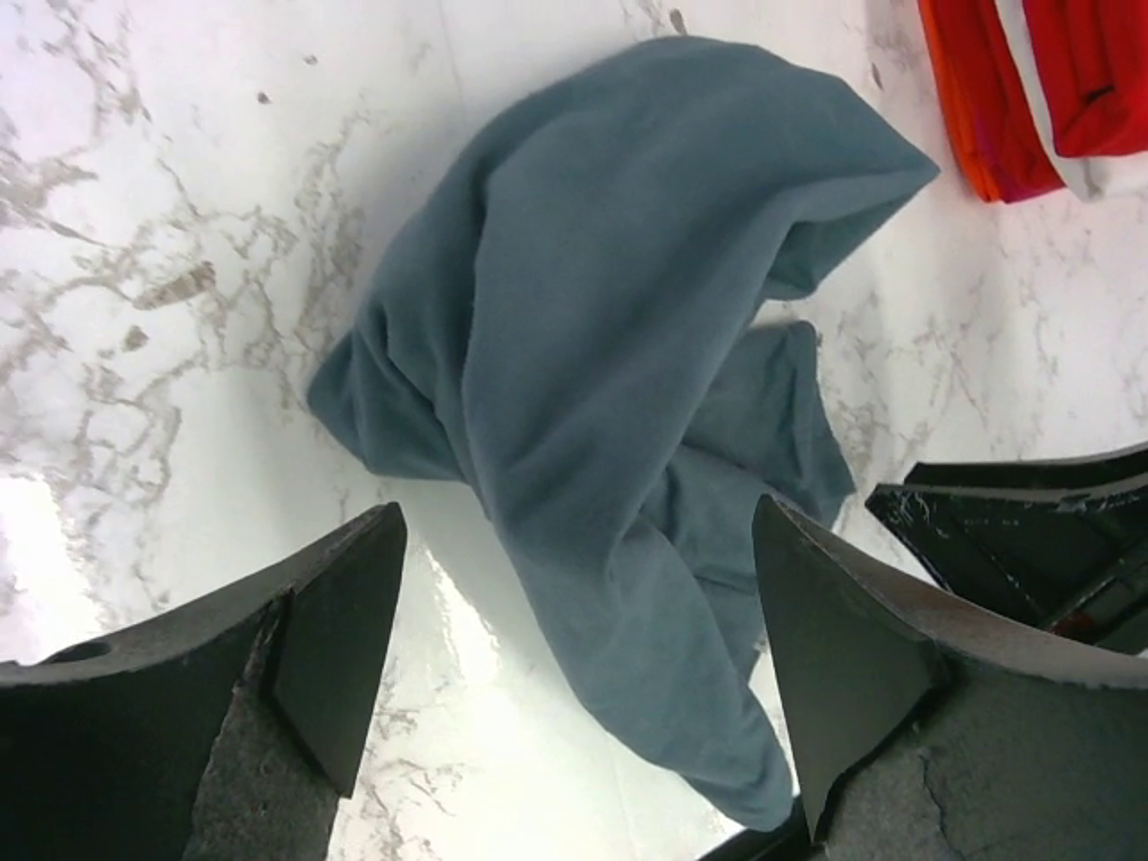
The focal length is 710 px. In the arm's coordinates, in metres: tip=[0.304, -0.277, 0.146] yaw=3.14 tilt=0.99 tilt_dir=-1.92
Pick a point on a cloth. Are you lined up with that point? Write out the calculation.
Cloth: at (547, 350)
Spot straight below the gripper: (517, 510)
Error right in the image: about 0.015 m
Error up in the image: about 0.042 m
Image right, in the arm's axes = (cos(yaw), sin(yaw)) = (cos(3.14), sin(3.14)) = (-1.000, 0.002)
Image up, in the arm's axes = (-sin(yaw), cos(yaw)) = (-0.002, -1.000)
Move = error right * image right + error up * image up = 0.015 * (-1.000, 0.002) + 0.042 * (-0.002, -1.000) = (-0.015, -0.042) m
Goal = tip + move = (0.304, -0.277) + (-0.015, -0.042) = (0.289, -0.319) m
Length of the move = sqrt((-0.015)^2 + (-0.042)^2) = 0.045 m
Lined up (within 0.02 m)? 0.045 >= 0.02, so no
